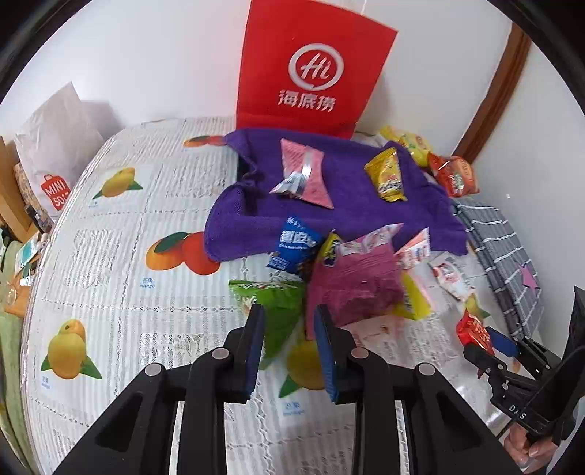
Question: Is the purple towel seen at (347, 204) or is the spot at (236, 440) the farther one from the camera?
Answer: the purple towel seen at (347, 204)

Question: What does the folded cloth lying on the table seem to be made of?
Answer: Soft fabric

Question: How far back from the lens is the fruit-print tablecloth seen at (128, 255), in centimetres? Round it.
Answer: about 19 cm

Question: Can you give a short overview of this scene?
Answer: A table with a fruit-print cover holds a scattering of small, colourful wrapped packets, some of them resting on a folded purple cloth. Red and white shopping bags stand around the table's edges. Black robotic grippers reach in from the bottom and the right, and the one on the right holds a red packet.

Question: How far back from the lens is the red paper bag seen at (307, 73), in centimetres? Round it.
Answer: about 26 cm

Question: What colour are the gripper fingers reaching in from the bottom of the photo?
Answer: Black

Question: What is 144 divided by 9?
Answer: 16

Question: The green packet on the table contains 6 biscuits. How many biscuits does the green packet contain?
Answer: 6 biscuits

